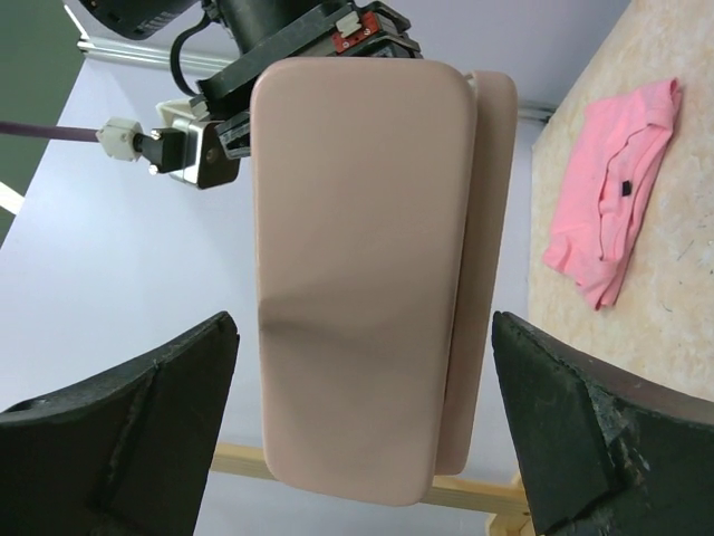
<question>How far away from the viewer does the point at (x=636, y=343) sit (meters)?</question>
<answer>It's roughly 0.442 metres from the lens.</answer>
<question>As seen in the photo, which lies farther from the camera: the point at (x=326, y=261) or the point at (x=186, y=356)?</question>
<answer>Looks like the point at (x=326, y=261).</answer>
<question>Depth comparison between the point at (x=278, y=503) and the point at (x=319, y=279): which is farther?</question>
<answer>The point at (x=278, y=503) is the more distant one.</answer>
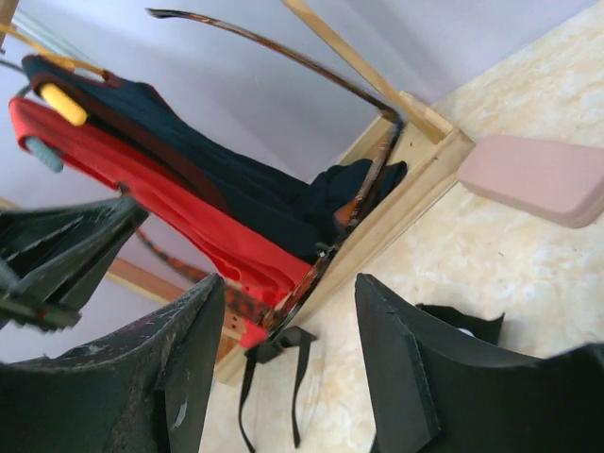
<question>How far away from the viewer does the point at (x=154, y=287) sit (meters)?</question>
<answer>It's roughly 0.677 metres from the lens.</answer>
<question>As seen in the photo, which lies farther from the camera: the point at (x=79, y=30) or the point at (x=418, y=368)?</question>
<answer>Looks like the point at (x=79, y=30).</answer>
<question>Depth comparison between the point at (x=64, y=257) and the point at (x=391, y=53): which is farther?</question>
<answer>The point at (x=391, y=53) is the more distant one.</answer>
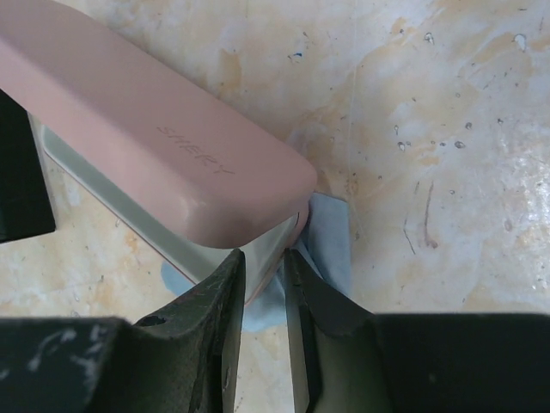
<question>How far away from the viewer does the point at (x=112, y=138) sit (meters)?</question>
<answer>It's roughly 0.087 metres from the lens.</answer>
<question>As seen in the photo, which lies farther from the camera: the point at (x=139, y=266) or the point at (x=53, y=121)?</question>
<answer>Looks like the point at (x=139, y=266).</answer>
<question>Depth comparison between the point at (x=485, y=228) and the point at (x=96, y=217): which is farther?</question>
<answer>The point at (x=96, y=217) is the more distant one.</answer>
